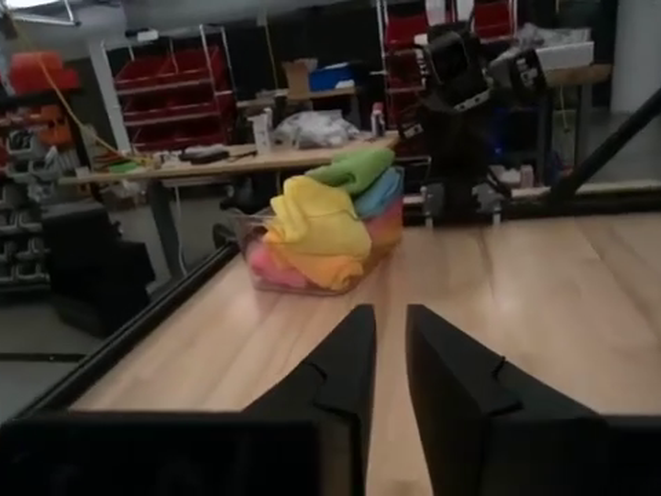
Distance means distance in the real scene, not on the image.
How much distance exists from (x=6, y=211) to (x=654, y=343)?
137.75 inches

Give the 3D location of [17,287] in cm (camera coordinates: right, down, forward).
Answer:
(-203.9, 25.7, 300.9)

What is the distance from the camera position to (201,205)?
3.87 metres

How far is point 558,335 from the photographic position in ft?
1.31

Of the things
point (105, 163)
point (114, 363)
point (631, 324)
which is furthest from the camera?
point (105, 163)

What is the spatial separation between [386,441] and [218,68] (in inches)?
202.20

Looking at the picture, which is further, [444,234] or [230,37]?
[230,37]

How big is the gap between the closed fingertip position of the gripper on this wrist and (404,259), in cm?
51.8

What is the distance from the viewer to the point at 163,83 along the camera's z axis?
4938mm

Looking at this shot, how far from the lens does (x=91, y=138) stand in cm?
269.5

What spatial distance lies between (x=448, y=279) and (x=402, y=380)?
20.4cm

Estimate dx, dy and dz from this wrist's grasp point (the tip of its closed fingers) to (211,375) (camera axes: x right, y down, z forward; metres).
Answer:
(-0.129, 0.100, 0.318)

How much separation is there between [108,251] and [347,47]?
3.29 meters

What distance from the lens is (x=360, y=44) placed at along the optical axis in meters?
4.49

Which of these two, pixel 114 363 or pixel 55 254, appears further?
pixel 55 254

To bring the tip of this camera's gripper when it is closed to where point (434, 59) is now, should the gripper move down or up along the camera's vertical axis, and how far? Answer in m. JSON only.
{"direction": "up", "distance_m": 0.252}

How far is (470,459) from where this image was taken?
0.06 meters

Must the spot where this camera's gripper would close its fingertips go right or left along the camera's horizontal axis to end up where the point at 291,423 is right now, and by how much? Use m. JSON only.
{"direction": "left", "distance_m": 0.020}

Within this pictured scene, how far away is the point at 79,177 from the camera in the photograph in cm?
252.4

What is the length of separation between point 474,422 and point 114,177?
2657 millimetres

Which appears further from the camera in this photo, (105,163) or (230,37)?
(230,37)

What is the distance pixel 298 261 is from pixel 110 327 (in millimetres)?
2140

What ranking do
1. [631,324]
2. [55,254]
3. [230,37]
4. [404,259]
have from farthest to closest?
[230,37] → [55,254] → [404,259] → [631,324]

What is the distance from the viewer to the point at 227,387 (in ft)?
1.32

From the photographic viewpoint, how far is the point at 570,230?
2.066 feet

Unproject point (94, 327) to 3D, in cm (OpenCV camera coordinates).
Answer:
(-123.0, 41.4, 238.9)

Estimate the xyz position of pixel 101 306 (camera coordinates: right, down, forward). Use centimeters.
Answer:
(-115.0, 29.5, 230.2)
